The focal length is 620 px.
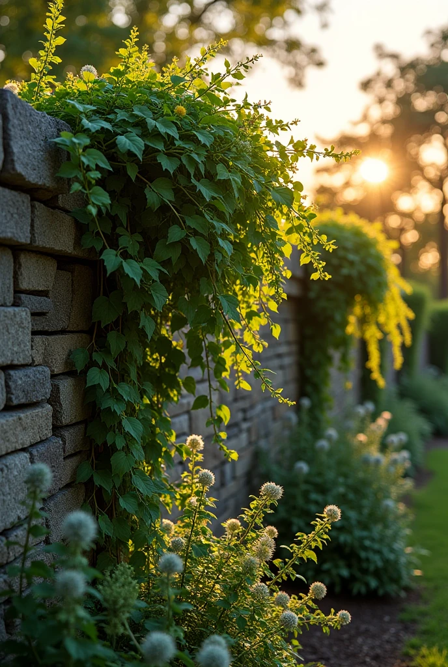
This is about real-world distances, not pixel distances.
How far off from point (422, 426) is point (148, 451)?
8182 millimetres

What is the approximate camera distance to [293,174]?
2.07 meters

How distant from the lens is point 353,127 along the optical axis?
1098 inches

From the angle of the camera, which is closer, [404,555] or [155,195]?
[155,195]

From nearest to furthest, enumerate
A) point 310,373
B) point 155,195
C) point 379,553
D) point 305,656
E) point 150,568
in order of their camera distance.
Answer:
point 155,195 → point 150,568 → point 305,656 → point 379,553 → point 310,373

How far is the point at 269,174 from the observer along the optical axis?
2025 millimetres

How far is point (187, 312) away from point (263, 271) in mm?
347

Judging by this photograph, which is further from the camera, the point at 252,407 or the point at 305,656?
the point at 252,407

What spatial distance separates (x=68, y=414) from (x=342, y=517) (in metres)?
2.85

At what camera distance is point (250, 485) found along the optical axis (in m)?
4.46

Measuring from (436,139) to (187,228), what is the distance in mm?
28624

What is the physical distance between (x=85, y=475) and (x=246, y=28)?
498 inches

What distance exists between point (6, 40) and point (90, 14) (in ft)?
4.90

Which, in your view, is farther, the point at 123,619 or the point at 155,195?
the point at 155,195

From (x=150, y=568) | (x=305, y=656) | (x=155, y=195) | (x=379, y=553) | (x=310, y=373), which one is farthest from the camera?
(x=310, y=373)

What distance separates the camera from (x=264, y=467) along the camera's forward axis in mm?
4512

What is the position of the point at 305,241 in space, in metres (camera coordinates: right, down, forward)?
(0.28, -0.31, 2.12)

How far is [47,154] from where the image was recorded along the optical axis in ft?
5.23

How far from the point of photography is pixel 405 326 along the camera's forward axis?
530 cm

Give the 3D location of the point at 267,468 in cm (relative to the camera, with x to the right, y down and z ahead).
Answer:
(32, 98, 452)

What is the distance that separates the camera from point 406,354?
12.0 meters

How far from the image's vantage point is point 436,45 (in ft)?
84.9

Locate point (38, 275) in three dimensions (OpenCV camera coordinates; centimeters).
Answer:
(-50, -16, 168)
